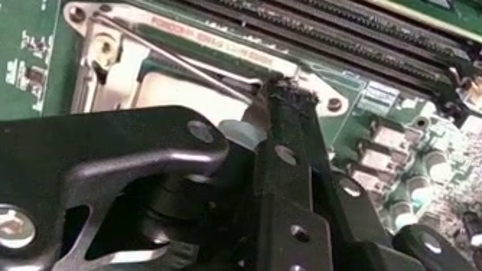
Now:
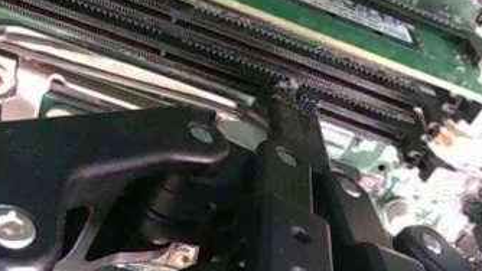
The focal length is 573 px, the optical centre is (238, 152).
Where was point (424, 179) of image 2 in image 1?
[459, 126]
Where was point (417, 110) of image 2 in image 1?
[452, 69]
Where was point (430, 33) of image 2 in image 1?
[463, 3]
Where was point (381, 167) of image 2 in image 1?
[421, 123]
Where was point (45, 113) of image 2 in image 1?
[142, 76]
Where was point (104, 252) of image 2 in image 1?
on the gripper
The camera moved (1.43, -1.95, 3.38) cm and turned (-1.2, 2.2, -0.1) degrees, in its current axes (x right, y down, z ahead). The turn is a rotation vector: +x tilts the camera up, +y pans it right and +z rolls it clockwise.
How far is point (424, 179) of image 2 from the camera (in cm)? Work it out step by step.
Same point in image 1: (459, 126)
Lens distortion: small
With the camera's turn undone = (459, 126) rotated by (1.2, -2.2, 0.1) degrees = (434, 115)
Disparity in y = 115 − 179 = -64 px
Pixels from centre = 115 − 152 = -37 px
Depth = (focal length × move down − pixels from centre × move ahead) / disparity = (573 × (-1.95) − (-37) × 3.38) / (-64) = (-1117.35 − (-125.06)) / (-64) = -992.29 / (-64) = 15.5 cm
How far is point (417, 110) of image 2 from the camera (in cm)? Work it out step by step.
Same point in image 1: (452, 69)
Lens distortion: small
With the camera's turn undone = (452, 69) rotated by (1.2, -2.2, 0.1) degrees = (428, 58)
Disparity in y = 58 − 110 = -52 px
Pixels from centre = 58 − 152 = -94 px
Depth = (focal length × move down − pixels from centre × move ahead) / disparity = (573 × (-1.95) − (-94) × 3.38) / (-52) = (-1117.35 − (-317.72)) / (-52) = -799.63 / (-52) = 15.4 cm
